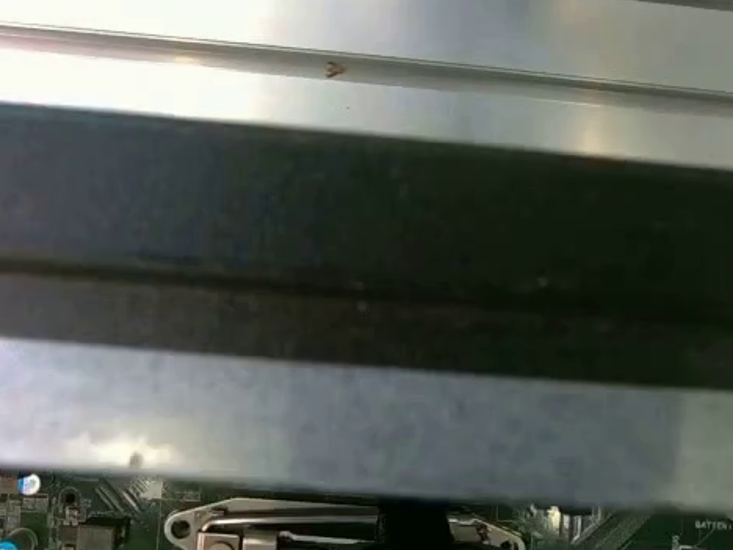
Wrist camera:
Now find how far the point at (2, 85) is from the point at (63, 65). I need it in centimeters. 2.1
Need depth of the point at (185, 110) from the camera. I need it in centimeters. 21.1
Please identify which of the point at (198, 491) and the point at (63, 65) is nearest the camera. point at (198, 491)
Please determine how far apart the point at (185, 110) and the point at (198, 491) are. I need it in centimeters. 12.3
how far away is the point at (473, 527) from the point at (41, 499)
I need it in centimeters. 12.2
